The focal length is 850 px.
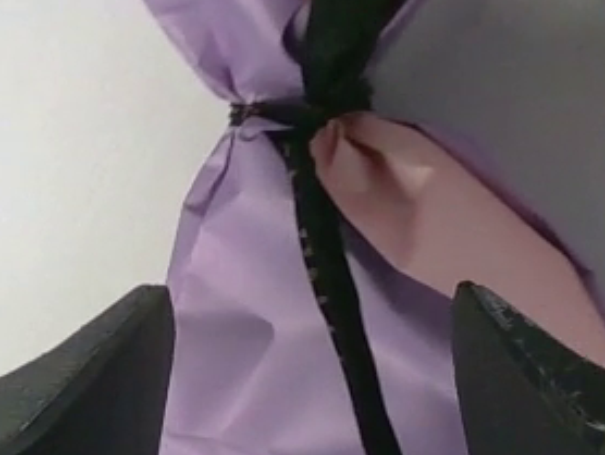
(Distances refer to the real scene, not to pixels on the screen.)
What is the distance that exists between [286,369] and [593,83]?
0.363 ft

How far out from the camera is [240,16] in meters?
0.21

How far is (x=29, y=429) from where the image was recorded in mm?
85

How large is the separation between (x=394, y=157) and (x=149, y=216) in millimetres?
103

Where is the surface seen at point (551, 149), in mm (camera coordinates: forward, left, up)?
(227, -67, 21)

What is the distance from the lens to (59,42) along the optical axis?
30.0 cm

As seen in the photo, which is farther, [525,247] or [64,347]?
[525,247]

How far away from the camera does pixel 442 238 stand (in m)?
0.20

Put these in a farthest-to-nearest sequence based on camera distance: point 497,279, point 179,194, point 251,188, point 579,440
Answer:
point 179,194 > point 251,188 > point 497,279 > point 579,440

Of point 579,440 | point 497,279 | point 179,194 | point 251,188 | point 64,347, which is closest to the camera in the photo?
point 579,440

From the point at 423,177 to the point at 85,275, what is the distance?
13.5 cm

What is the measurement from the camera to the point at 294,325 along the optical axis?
222mm

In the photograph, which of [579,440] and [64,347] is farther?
[64,347]

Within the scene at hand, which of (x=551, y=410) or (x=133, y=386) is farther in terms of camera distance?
(x=133, y=386)

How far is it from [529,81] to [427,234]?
0.197 ft

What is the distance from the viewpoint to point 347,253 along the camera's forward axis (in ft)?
0.69

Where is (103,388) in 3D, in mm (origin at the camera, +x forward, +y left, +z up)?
(105, 24, -20)

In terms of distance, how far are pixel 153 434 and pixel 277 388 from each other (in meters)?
0.09

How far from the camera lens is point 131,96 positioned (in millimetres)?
286

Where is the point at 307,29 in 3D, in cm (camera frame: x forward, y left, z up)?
(20.0, -0.1, 4.7)

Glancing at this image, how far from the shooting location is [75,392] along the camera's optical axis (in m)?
0.10

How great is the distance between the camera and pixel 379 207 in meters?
0.20

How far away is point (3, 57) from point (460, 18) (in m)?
0.17
